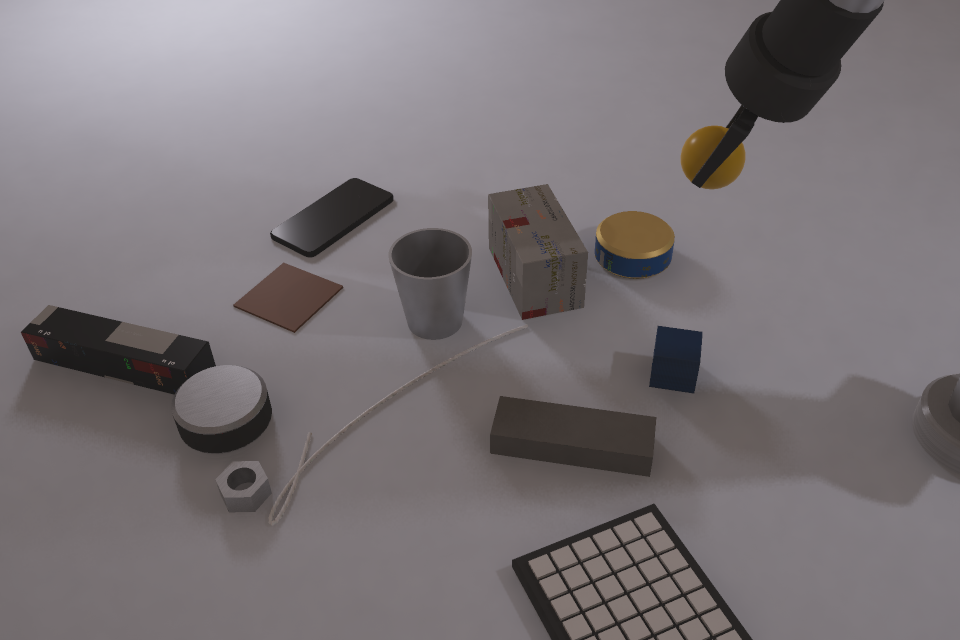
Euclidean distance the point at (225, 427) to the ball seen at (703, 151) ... 497 millimetres
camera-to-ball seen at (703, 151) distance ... 848 millimetres
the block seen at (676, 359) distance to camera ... 843 millimetres
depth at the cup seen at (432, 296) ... 880 millimetres
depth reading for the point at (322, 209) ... 1090 millimetres
